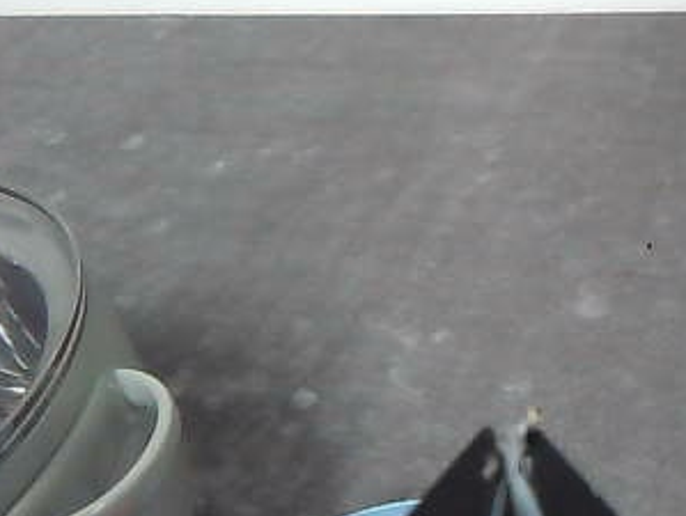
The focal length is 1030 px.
> Looking at this photo, is the point at (427, 147) or the point at (56, 131) farther from where the picture was taken?
The point at (56, 131).
> In this image, is the point at (152, 381) over 70 cm away from the camera? True or false?
False.
> What's the camera's distance to the point at (636, 491)? (in cm) Roughly is fine.
40 cm.
> camera to the point at (666, 251) distance pls
(in cm) Roughly is fine.
52 cm.
> How far does the point at (655, 331) lie from the point of view of this shot? (in cm) Roughly is fine.
47 cm.
